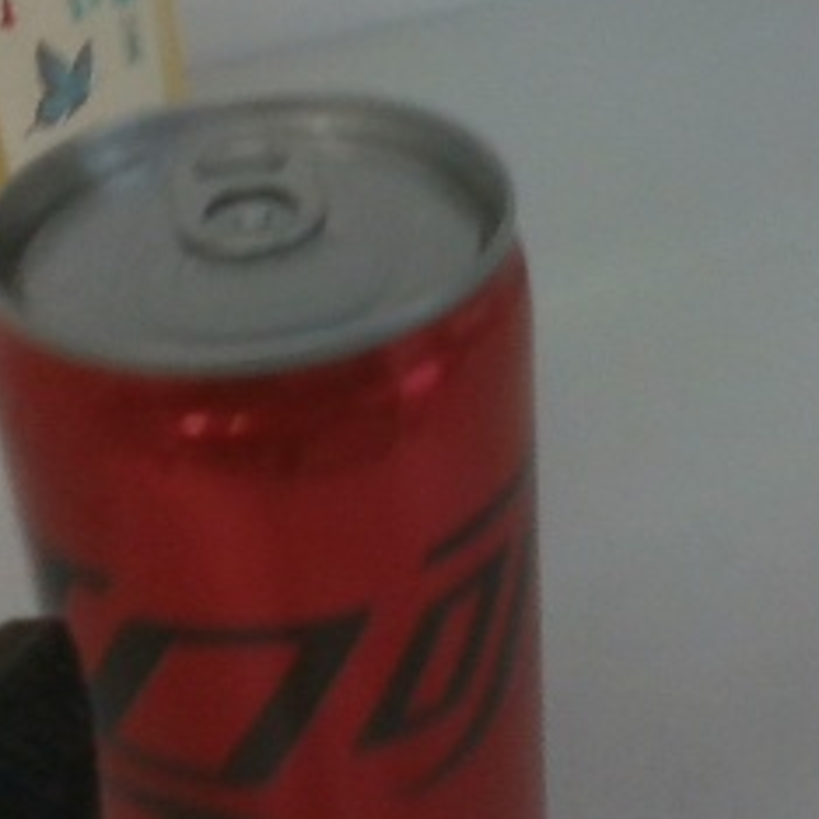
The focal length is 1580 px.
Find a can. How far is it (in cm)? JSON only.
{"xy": [288, 554], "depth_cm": 15.3}
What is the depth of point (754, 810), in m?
0.278
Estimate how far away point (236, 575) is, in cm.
15.3
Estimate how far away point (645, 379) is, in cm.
39.0
